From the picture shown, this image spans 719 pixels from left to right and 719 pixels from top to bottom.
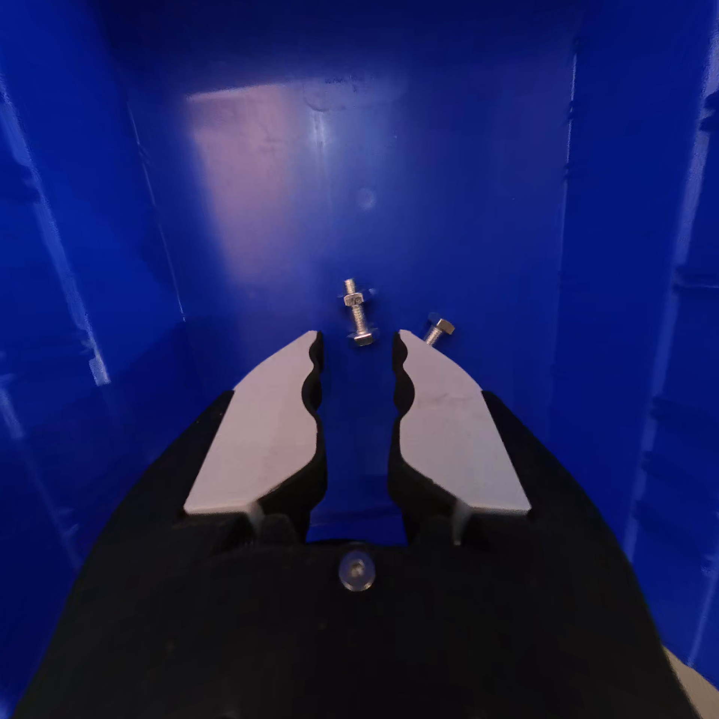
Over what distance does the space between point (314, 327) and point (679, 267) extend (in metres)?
0.137

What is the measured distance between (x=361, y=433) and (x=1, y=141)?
0.162m

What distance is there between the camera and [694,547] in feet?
0.344

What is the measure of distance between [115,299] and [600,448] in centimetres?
20.9

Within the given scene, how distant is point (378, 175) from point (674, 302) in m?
0.119

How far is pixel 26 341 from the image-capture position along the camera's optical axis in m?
0.081

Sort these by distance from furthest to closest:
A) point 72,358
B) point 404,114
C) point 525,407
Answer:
point 525,407, point 404,114, point 72,358

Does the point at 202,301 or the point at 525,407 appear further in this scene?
the point at 525,407

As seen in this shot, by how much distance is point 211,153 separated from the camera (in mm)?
128

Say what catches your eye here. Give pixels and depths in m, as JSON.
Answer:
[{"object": "nut", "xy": [353, 299], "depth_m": 0.131}, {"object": "blue bin", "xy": [622, 233], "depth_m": 0.114}]

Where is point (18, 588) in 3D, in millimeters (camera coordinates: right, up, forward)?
(-84, -57, 75)

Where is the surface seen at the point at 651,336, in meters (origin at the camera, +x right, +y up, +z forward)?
(0.105, 0.008, 0.109)

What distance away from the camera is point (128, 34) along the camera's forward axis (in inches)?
4.57

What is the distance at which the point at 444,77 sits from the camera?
123 mm

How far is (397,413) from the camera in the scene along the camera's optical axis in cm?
16.4

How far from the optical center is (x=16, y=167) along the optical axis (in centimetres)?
8.2

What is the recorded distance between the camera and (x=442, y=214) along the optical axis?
138 mm

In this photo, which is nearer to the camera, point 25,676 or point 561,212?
point 25,676
